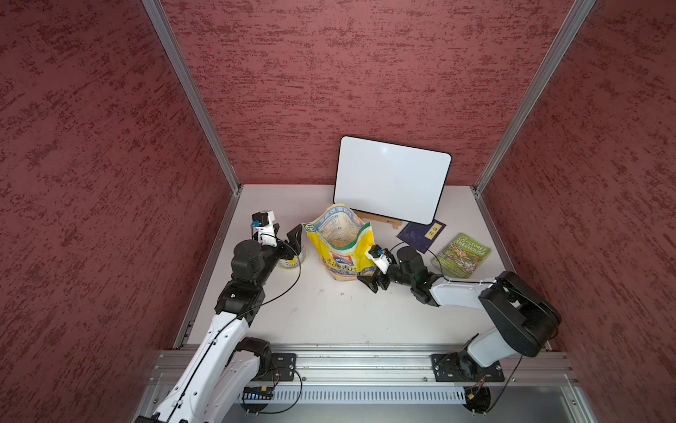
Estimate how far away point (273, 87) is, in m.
0.901
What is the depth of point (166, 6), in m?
0.731
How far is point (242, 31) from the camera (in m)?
0.772
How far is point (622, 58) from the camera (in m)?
0.629
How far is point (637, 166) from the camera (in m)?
0.600
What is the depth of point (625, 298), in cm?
61.2
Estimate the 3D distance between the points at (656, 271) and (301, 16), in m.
1.077
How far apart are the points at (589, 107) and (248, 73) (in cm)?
104.0
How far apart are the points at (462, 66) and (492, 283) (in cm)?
71.4
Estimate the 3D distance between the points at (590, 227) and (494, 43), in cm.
61.4
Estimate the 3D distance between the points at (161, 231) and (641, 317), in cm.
125.8
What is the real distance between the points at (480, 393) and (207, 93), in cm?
130.2
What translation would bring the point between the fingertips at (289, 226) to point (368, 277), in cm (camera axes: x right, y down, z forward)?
23.4, 16.4, 4.6
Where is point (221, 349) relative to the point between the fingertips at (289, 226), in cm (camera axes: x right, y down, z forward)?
-6.4, 20.8, -27.8
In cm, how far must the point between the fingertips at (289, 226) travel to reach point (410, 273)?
37.2
